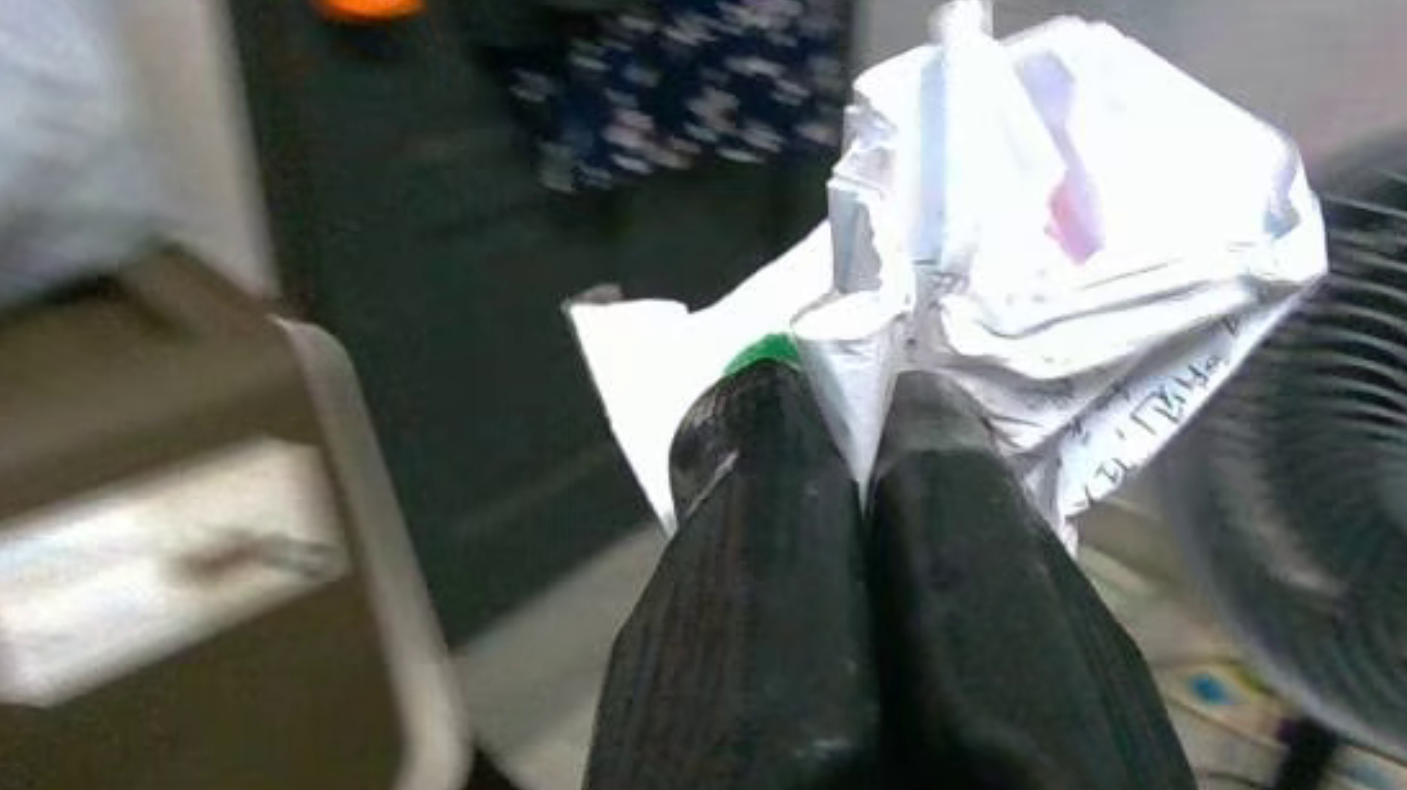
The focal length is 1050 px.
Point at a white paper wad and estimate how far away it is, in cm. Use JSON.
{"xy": [1068, 232], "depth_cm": 11.0}
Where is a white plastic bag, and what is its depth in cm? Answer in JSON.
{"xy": [45, 196], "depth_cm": 37.9}
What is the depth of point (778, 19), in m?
1.083
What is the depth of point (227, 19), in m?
0.765
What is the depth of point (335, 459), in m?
0.365
